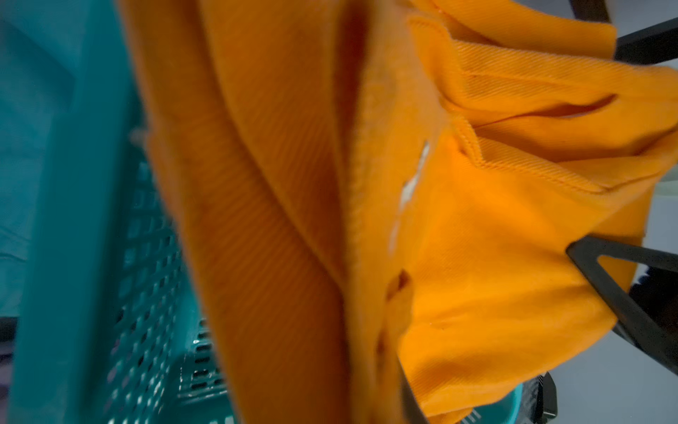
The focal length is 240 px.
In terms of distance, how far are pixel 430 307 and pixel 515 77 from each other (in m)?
0.12

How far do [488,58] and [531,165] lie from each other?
0.173 feet

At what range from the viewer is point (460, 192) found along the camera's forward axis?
0.12m

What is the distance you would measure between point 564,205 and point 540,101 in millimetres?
54

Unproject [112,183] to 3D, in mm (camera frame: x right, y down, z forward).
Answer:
(-69, -7, 72)

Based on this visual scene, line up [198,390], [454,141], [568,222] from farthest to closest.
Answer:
[198,390] → [568,222] → [454,141]

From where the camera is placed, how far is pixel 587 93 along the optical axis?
11.9cm

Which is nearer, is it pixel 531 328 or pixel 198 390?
pixel 531 328

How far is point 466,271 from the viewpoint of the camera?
12.8 centimetres

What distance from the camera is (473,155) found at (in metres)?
0.11

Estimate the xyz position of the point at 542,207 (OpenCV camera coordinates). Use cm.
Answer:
(11.1, 0.0, 12.9)

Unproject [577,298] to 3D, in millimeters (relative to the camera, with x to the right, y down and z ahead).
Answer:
(155, 55, 153)

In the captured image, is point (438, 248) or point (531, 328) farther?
point (531, 328)

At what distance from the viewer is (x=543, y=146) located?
0.13m

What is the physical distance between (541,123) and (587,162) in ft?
0.11

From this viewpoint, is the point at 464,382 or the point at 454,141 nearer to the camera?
the point at 454,141

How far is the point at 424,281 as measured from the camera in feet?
0.41

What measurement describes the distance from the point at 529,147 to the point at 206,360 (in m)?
0.26

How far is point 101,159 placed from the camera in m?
0.07

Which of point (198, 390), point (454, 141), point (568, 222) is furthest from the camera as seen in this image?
point (198, 390)

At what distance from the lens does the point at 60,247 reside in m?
0.07

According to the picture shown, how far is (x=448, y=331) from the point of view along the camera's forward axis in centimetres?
13.7

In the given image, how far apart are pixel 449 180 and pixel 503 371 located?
0.12 metres
